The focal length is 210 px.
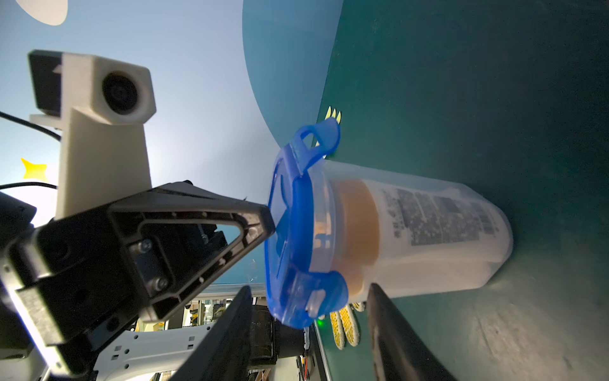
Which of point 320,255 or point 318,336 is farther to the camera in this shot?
point 318,336

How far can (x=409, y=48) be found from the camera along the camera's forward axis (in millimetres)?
243

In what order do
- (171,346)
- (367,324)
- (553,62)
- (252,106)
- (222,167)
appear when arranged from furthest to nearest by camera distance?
(222,167) → (252,106) → (171,346) → (367,324) → (553,62)

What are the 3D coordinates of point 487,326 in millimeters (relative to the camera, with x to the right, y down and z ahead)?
(122, 94, 144)

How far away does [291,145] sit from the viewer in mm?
113

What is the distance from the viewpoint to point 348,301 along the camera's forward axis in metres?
0.11

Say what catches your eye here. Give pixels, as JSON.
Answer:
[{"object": "jar", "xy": [428, 184]}]

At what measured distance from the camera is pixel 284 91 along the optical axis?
0.53 metres

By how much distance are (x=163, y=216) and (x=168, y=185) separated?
2.4 centimetres

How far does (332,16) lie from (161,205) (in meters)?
0.52

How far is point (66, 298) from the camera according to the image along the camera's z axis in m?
0.09

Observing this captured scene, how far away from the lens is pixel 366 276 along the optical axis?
0.351 feet

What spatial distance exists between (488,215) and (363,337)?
8.52 inches

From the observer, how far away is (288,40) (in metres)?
0.48

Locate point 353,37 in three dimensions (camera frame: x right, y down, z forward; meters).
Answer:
(0.087, -0.233, 0.383)

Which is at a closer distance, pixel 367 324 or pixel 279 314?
pixel 279 314

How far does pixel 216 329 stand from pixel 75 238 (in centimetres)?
8.1

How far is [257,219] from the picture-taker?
4.08 inches
